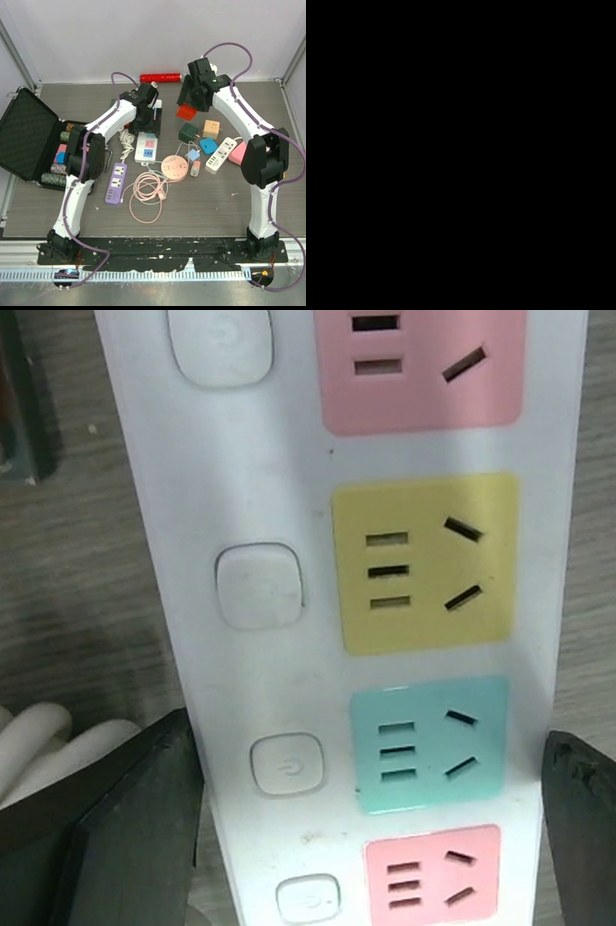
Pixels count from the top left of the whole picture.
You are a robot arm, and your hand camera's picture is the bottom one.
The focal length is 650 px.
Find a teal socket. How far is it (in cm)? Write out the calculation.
Pixel: (429, 744)
Opposite edges: (355, 754), (505, 734)
Span in pixels = sqrt((505 - 355)^2 + (754 - 734)^2) = 151 px
Real span ≈ 3.0 cm
Distance = focal length * real span / span in pixels = 650 * 3.0 / 151 = 12.9 cm
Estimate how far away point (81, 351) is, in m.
0.122
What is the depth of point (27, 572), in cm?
14.1
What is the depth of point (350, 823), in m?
0.132
